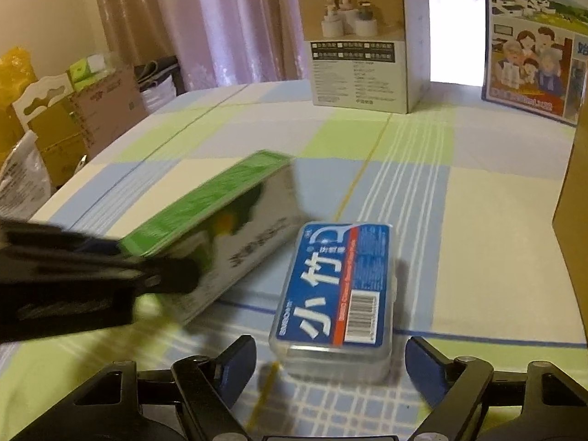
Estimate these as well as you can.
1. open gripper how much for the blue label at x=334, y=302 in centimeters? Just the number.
4.8
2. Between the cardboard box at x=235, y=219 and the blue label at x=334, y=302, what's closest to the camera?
blue label
